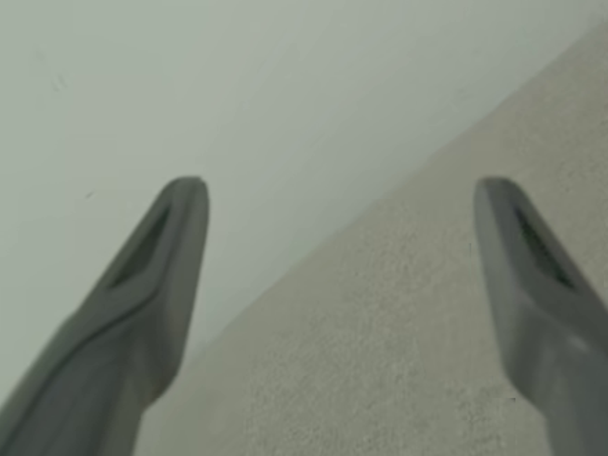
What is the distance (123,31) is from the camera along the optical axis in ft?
2.13

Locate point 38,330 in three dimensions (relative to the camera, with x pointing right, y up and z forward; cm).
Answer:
(-35.9, -13.7, 94.0)

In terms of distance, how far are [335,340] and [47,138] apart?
479mm

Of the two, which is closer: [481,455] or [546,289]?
[546,289]

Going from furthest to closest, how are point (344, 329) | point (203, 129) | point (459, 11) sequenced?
point (203, 129), point (459, 11), point (344, 329)

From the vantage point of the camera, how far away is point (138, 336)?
0.272 ft

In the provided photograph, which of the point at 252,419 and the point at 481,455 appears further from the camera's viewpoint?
the point at 252,419

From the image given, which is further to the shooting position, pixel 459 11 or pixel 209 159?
pixel 209 159

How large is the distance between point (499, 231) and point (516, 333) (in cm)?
1.4

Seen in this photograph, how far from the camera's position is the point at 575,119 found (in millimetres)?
344

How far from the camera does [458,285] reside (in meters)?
0.34

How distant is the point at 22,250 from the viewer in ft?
2.80

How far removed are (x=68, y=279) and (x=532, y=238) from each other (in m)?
0.85

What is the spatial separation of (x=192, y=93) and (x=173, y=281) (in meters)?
0.62

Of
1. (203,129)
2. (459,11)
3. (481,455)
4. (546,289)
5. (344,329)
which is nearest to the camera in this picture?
(546,289)

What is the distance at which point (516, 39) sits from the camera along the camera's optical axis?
601 mm

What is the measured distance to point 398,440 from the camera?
0.31m

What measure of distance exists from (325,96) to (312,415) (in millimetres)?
370

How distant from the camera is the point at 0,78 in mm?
702

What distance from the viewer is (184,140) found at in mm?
719

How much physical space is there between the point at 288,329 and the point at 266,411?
6.9 centimetres

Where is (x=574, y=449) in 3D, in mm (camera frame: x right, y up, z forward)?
(29, -24, 73)

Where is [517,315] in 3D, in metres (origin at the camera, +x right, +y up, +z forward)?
(0.026, -0.011, 0.083)
